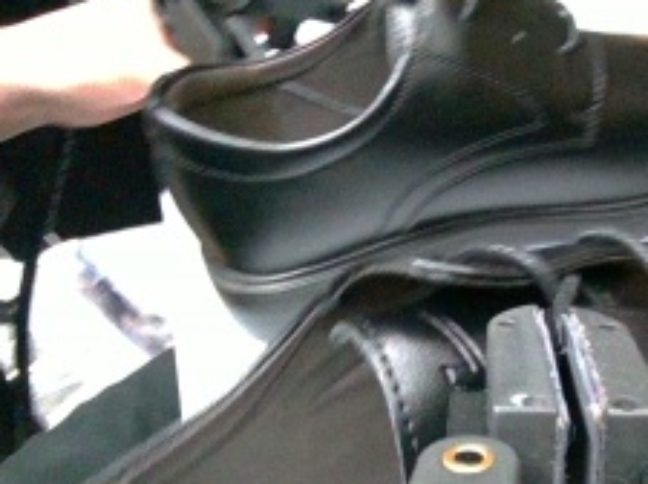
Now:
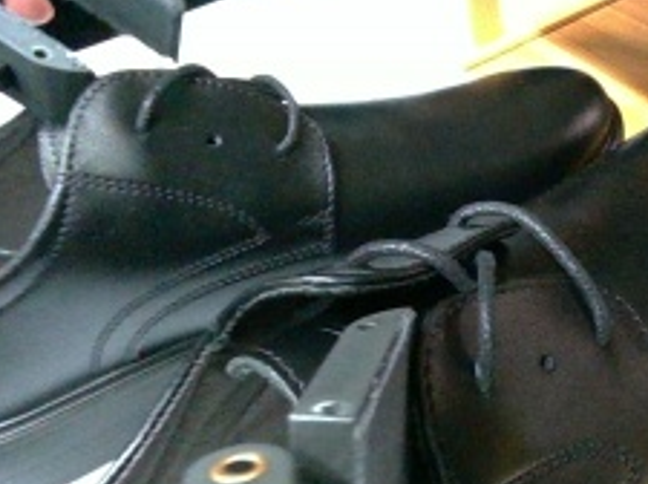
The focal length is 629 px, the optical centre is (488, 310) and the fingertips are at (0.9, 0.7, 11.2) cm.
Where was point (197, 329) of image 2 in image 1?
[464, 211]
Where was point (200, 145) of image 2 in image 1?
[504, 39]
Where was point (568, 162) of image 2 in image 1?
out of view
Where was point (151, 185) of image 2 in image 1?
[465, 66]
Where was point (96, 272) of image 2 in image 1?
[413, 135]
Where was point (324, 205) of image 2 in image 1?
[589, 104]
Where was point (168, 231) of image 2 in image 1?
[472, 106]
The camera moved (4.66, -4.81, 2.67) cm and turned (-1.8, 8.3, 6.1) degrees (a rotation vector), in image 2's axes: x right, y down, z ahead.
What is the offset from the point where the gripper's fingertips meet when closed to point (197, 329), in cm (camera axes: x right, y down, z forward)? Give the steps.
In image 1: (464, 211)
Lens distortion: small
Corrected for the turn = (464, 211) rotated by (1.8, -8.3, -6.1) degrees = (360, 197)
Shift in x = 360 − 197 = 163 px
Pixels from centre = 360 − 488 = -128 px
Depth = (focal length × move right − pixels from centre × move ahead) ÷ shift = (629 × 4.66 − (-128) × 2.67) ÷ 163 = (2931.14 − (-341.76)) ÷ 163 = 3272.9 ÷ 163 = 20.1 cm
Right of the camera = (x − centre x) × depth ÷ focal length = (197 − 488) × 20.1 ÷ 629 = -9.3 cm
Down from the camera = (y − centre y) × depth ÷ focal length = (329 − 310) × 20.1 ÷ 629 = 0.6 cm
Offset = (right, down, depth) − fingertips = (-9.3, 0.6, 20.1) − (0.9, 0.7, 11.2) = (-10.2, -0.1, 8.9) cm
If I closed now, would that point be between the fingertips? no
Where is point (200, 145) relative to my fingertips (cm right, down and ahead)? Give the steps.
In image 1: (504, 39)
Lens distortion: small
Corrected for the turn = (504, 39) rotated by (1.8, -8.3, -6.1) degrees = (381, 17)
Shift in x = 381 − 200 = 181 px
Pixels from centre = 381 − 488 = -107 px
Depth = (focal length × move right − pixels from centre × move ahead) ÷ shift = (629 × 4.66 − (-107) × 2.67) ÷ 181 = (2931.14 − (-285.69)) ÷ 181 = 3216.83 ÷ 181 = 17.8 cm
Right of the camera = (x − centre x) × depth ÷ focal length = (200 − 488) × 17.8 ÷ 629 = -8.2 cm
Down from the camera = (y − centre y) × depth ÷ focal length = (145 − 310) × 17.8 ÷ 629 = -4.7 cm
Offset = (right, down, depth) − fingertips = (-8.2, -4.7, 17.8) − (0.9, 0.7, 11.2) = (-9.1, -5.4, 6.6) cm
If I closed now, would that point be between the fingertips? no
